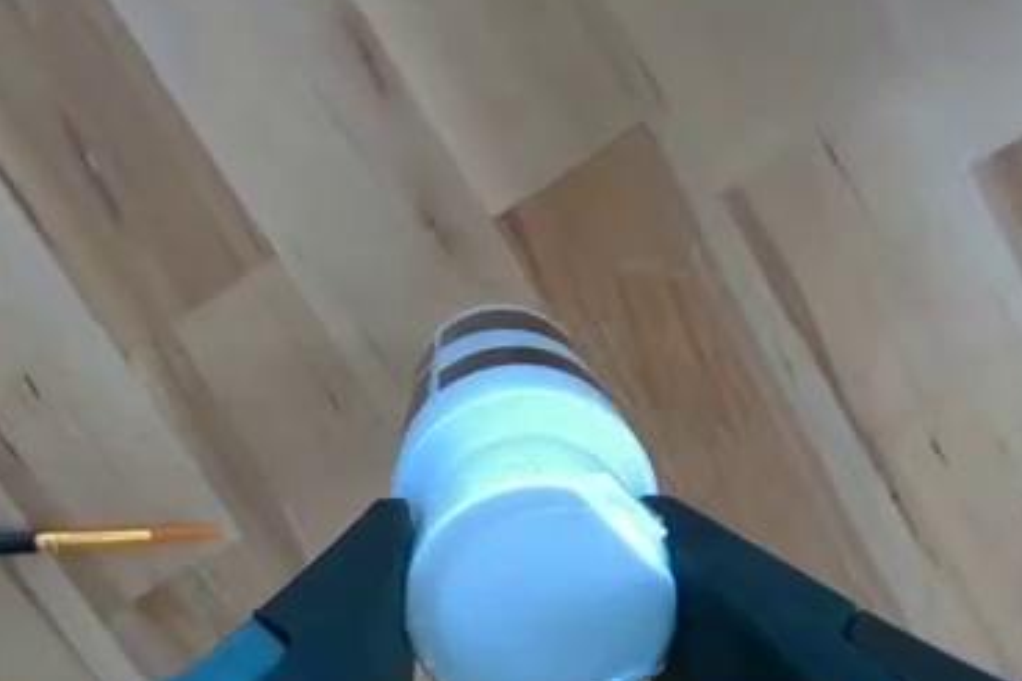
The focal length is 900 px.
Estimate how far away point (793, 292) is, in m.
0.194
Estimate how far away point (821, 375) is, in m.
0.198
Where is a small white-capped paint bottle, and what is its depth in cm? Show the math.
Location: (541, 585)
Edge pixels: (417, 526), (643, 503)
Span in pixels = √((643 − 417)² + (526 − 503)²) = 227 px
Actual span ≈ 2.3 cm
Distance = focal length × actual span ÷ span in pixels = 900 × 2.3 ÷ 227 = 9.1 cm
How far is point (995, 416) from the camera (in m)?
0.197
